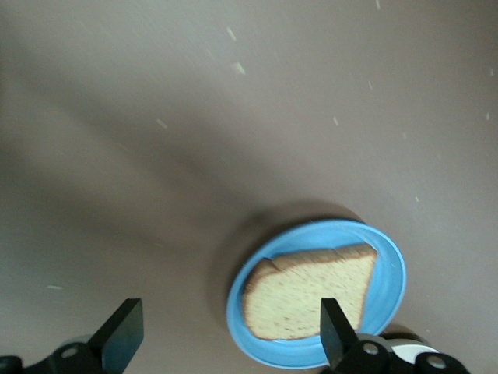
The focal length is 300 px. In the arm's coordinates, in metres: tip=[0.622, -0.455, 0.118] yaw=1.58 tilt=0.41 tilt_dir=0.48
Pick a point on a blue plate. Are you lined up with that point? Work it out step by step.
Blue plate: pixel (303, 354)
Spot straight below the gripper: (213, 202)
Error right in the image: about 0.087 m
Error up in the image: about -0.194 m
Image right, in the arm's axes = (cos(yaw), sin(yaw)) = (cos(1.58), sin(1.58)) = (-0.009, 1.000)
Image up, in the arm's axes = (-sin(yaw), cos(yaw)) = (-1.000, -0.009)
Move = error right * image right + error up * image up = 0.087 * (-0.009, 1.000) + (-0.194) * (-1.000, -0.009) = (0.193, 0.089) m
Goal = tip + move = (0.622, -0.455) + (0.193, 0.089) = (0.815, -0.366) m
Length of the move = sqrt(0.193^2 + 0.089^2) = 0.213 m
Lined up (within 0.02 m)? 0.213 >= 0.02, so no
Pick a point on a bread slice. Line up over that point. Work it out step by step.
Bread slice: pixel (285, 286)
Spot straight below the gripper: (213, 202)
Error right in the image: about 0.062 m
Error up in the image: about -0.086 m
Image right, in the arm's axes = (cos(yaw), sin(yaw)) = (cos(1.58), sin(1.58)) = (-0.009, 1.000)
Image up, in the arm's axes = (-sin(yaw), cos(yaw)) = (-1.000, -0.009)
Move = error right * image right + error up * image up = 0.062 * (-0.009, 1.000) + (-0.086) * (-1.000, -0.009) = (0.085, 0.063) m
Goal = tip + move = (0.622, -0.455) + (0.085, 0.063) = (0.707, -0.392) m
Length of the move = sqrt(0.085^2 + 0.063^2) = 0.106 m
Already lined up (within 0.02 m)? 0.106 >= 0.02, so no
